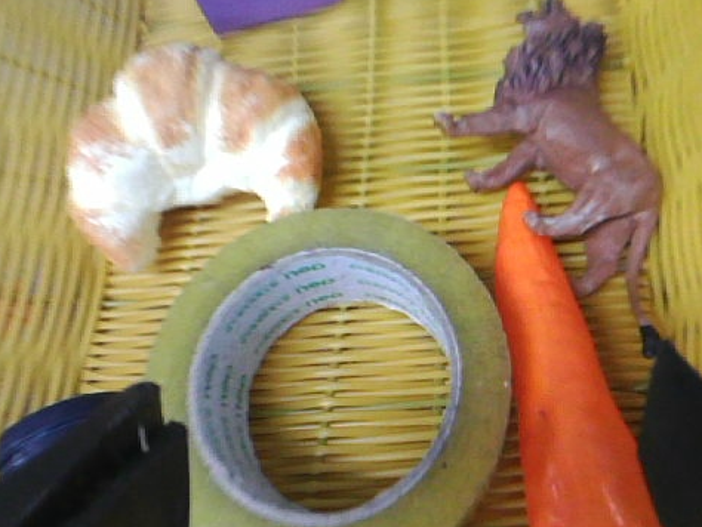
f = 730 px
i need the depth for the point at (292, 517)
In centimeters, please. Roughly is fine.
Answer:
Approx. 21 centimeters
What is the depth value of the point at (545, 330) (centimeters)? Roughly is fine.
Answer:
Approx. 23 centimeters
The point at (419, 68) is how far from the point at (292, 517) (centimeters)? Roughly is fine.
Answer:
Approx. 19 centimeters
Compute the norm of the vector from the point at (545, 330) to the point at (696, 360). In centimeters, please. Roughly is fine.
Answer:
Approx. 5 centimeters
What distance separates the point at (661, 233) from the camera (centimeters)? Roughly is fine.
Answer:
Approx. 26 centimeters
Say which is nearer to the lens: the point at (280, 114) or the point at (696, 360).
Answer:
The point at (696, 360)
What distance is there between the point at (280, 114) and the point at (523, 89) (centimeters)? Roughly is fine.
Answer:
Approx. 9 centimeters
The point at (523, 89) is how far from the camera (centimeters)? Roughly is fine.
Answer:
Approx. 26 centimeters
